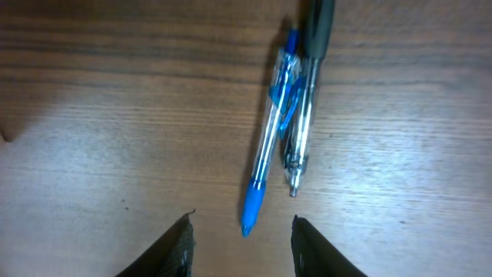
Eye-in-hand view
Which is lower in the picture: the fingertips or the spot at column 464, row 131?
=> the fingertips
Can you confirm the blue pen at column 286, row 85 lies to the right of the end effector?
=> yep
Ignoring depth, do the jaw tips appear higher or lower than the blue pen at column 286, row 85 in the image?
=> lower
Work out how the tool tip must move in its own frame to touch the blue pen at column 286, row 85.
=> 2.1cm to the right; 4.3cm up; 5.4cm forward
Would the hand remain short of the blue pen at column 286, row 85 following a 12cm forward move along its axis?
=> nope
